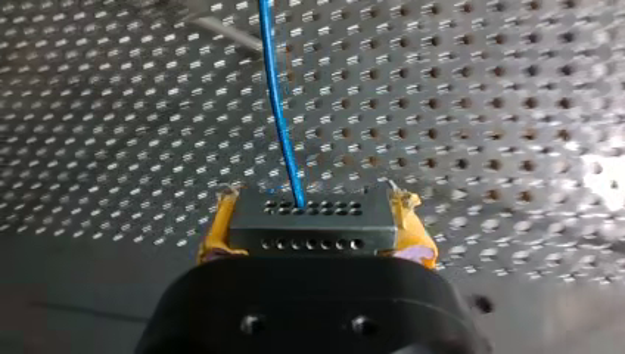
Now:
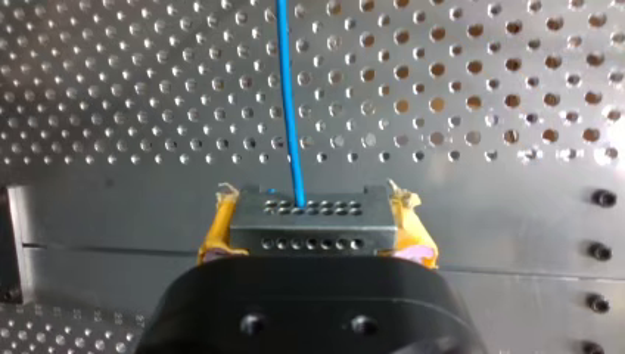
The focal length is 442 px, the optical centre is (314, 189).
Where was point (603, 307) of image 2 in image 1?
out of view
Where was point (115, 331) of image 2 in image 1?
out of view
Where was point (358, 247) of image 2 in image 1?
moved
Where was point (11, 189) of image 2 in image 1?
out of view
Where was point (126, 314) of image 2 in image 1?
out of view
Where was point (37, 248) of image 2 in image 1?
out of view
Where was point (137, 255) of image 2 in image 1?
[80, 312]
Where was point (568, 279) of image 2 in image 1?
out of view
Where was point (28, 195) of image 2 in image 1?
out of view
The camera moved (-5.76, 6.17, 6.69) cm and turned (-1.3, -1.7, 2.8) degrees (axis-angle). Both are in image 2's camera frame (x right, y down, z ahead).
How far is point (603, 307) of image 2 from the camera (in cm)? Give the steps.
Same point in image 1: out of view, so can't triangulate
Estimated depth ~ 26.4 cm
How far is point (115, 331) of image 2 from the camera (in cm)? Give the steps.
Same point in image 1: out of view, so can't triangulate
Estimated depth ~ 37.4 cm
